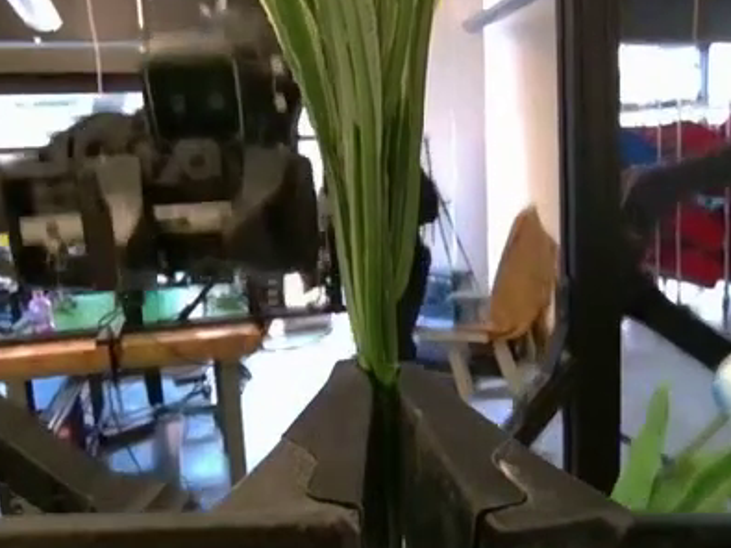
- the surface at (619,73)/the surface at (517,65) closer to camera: the surface at (619,73)
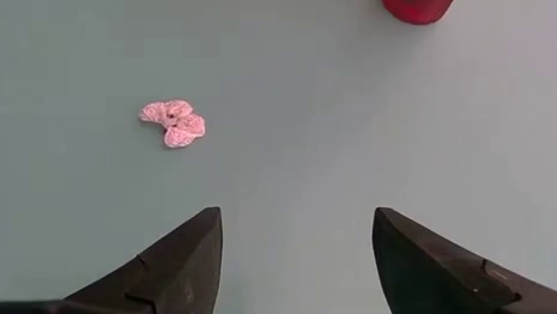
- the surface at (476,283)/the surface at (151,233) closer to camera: the surface at (476,283)
